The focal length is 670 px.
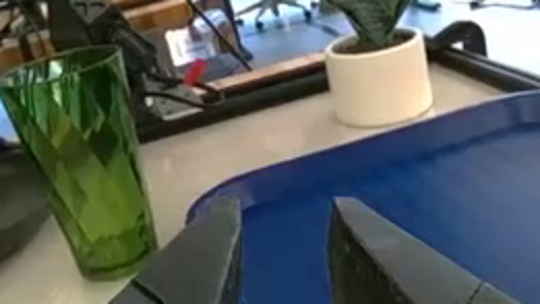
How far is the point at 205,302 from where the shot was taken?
0.071m

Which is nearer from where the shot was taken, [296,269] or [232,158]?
[296,269]

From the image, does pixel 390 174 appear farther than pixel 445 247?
Yes

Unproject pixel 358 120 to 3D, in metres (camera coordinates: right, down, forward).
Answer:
(0.088, -0.032, 0.680)

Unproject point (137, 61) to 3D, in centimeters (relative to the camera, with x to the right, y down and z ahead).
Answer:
(-15.1, -10.3, 74.9)

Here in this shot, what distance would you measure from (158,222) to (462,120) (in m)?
0.275

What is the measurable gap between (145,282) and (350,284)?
0.105 feet

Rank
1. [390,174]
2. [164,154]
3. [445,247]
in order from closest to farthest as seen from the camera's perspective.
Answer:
[445,247], [390,174], [164,154]

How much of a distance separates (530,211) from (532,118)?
0.149m

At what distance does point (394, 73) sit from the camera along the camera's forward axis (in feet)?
2.128

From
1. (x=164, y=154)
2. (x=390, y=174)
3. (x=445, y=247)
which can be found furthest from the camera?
(x=164, y=154)

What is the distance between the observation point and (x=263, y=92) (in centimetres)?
81.5

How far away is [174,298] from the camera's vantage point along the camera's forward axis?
0.071 meters

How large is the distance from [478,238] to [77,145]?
0.279 meters

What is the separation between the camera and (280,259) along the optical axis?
1.560 feet

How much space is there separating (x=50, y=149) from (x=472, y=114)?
349mm

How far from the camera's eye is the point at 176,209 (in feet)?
1.940

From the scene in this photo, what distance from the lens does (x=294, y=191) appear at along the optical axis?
56.9 centimetres

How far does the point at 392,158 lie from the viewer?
22.63 inches

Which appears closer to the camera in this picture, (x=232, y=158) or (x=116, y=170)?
(x=116, y=170)

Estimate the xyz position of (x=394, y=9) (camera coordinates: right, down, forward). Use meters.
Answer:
(0.117, -0.136, 0.639)

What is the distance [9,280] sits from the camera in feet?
1.754

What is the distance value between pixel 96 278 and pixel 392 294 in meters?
0.458
